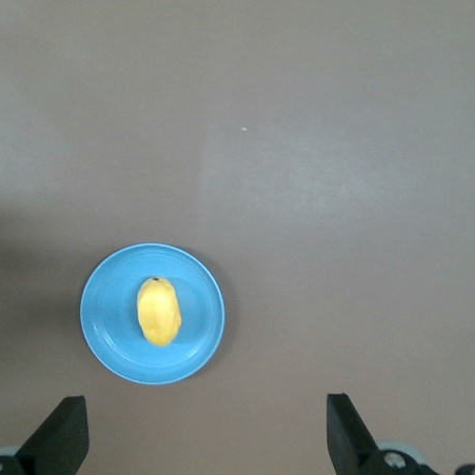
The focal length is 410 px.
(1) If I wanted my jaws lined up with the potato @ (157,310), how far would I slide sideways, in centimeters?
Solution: left: 8.3 cm
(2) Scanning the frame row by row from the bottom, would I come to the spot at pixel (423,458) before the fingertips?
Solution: yes
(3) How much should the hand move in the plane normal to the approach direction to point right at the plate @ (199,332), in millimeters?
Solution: left: 34 mm / down: 97 mm
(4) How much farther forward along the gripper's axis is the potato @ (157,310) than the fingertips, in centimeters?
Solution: 34.9 cm
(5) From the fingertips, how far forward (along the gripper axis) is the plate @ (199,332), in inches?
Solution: 15.9 in
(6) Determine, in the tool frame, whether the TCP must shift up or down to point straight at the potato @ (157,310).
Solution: down
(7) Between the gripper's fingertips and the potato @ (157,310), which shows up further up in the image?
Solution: the potato @ (157,310)
